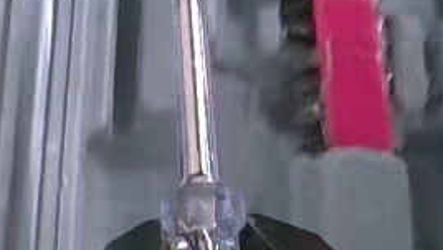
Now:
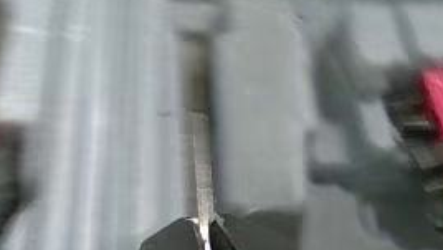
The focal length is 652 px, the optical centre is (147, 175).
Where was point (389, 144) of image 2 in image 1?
[276, 46]
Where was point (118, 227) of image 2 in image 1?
[58, 119]
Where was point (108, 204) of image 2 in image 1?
[52, 100]
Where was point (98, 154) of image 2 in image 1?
[45, 57]
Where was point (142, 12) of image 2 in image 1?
out of view
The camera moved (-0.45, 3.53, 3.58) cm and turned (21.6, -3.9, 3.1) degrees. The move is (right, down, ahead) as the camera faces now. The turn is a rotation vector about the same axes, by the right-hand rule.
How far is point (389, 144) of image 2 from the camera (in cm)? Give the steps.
Same point in image 1: (276, 46)
Lens distortion: small
Corrected for the turn = (276, 46) rotated by (-21.6, 3.9, -3.1) degrees = (322, 286)
Parallax in y = 286 − 144 = 142 px
Pixels from centre = 286 − 175 = 111 px
Depth = (focal length × move down − pixels from centre × move ahead) / parallax = (652 × 3.53 − 111 × 3.58) / 142 = (2301.56 − 397.38) / 142 = 1904.18 / 142 = 13.4 cm
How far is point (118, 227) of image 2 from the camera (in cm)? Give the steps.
Same point in image 1: (58, 119)
Lens distortion: small
Corrected for the turn = (58, 119) rotated by (-21.6, 3.9, -3.1) degrees = (105, 374)
Parallax in y = 374 − 227 = 147 px
Pixels from centre = 374 − 175 = 199 px
Depth = (focal length × move down − pixels from centre × move ahead) / parallax = (652 × 3.53 − 199 × 3.58) / 147 = (2301.56 − 712.42) / 147 = 1589.14 / 147 = 10.8 cm
